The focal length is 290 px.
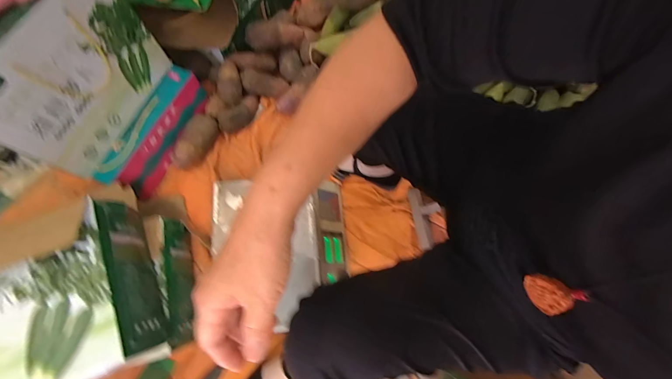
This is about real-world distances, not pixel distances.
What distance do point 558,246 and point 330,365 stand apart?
23.2 centimetres

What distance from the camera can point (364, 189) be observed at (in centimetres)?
80.5

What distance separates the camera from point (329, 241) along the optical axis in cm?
70.6

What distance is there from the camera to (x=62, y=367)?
1.378 feet

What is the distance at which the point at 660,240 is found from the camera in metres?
0.169

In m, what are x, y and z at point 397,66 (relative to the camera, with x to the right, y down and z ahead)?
(0.046, -0.092, 0.221)

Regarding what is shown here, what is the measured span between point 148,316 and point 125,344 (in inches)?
3.07

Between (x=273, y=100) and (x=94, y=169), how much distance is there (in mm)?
470

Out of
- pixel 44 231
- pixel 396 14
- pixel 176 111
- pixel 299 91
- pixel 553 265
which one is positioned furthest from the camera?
pixel 299 91

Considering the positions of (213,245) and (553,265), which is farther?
(213,245)

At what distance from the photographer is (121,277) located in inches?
19.24

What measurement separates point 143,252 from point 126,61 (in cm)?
41.6

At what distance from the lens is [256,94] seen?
2.805 feet

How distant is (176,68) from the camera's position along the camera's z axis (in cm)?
75.2

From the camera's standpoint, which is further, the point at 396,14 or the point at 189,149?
the point at 189,149

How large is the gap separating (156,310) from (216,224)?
0.200 meters

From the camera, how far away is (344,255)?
733mm

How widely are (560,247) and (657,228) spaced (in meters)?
0.078

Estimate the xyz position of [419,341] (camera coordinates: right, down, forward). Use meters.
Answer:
(0.089, 0.162, 0.315)

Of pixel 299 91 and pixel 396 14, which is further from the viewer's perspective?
pixel 299 91

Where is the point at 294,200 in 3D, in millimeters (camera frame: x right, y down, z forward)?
(-30, 8, 212)

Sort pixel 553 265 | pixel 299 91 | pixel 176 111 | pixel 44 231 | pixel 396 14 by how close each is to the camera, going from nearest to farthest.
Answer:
pixel 396 14, pixel 553 265, pixel 44 231, pixel 176 111, pixel 299 91

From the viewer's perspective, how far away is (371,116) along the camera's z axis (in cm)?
23.4
